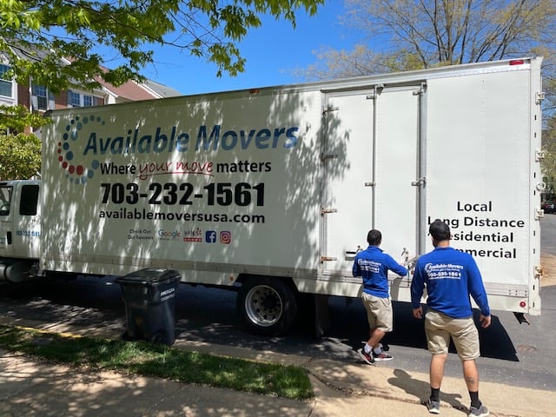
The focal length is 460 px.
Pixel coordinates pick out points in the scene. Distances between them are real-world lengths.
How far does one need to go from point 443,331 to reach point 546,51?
10.5 meters

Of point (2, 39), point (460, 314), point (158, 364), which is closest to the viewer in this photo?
point (460, 314)

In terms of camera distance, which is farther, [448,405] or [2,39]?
[2,39]

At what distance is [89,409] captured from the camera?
151 inches

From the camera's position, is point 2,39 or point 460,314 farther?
point 2,39

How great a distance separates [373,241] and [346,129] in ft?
4.78

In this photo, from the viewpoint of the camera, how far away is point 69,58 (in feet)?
26.9

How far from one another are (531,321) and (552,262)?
23.5 ft

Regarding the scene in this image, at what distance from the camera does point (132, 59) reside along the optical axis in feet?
26.1

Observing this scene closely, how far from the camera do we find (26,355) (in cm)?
517

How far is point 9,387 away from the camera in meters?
4.25

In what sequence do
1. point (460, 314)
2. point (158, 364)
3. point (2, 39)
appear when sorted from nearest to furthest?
point (460, 314)
point (158, 364)
point (2, 39)

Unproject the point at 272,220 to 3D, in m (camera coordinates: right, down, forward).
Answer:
(-0.07, 0.15, 5.95)

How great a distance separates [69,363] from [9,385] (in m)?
0.65

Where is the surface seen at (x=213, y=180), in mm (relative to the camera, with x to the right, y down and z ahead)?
(-894, -390, 6301)

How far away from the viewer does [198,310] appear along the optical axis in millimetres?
7809

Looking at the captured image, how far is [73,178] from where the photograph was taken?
7281 millimetres

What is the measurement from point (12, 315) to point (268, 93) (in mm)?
5583

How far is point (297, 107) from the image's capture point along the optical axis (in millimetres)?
5832

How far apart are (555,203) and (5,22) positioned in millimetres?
62675

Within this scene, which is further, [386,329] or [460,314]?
[386,329]

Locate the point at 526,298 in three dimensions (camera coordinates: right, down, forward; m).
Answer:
(2.66, 0.96, 4.88)

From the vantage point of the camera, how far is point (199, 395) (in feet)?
13.4
